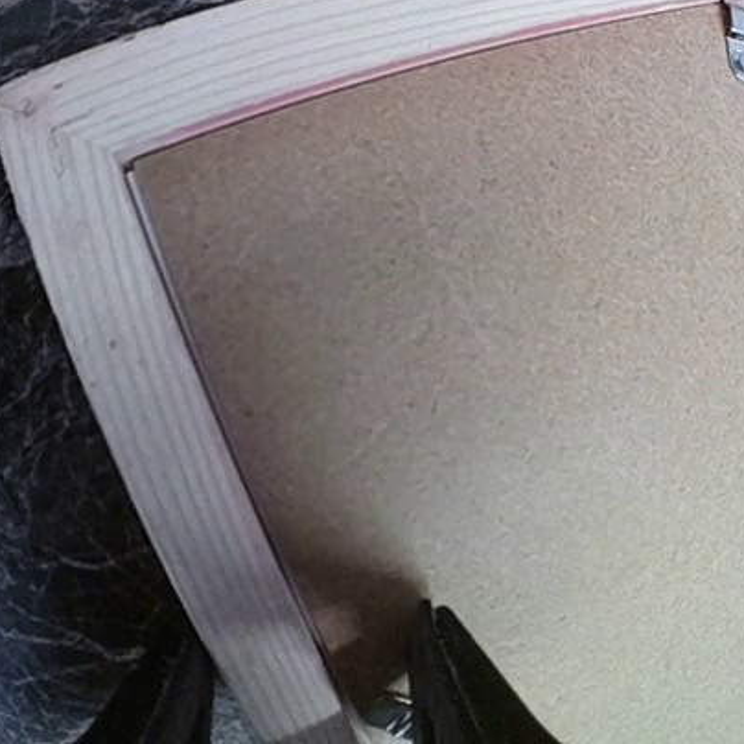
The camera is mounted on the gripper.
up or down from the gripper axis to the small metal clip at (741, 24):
up
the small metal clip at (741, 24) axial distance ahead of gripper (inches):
2
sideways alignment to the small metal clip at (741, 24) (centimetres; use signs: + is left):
-9
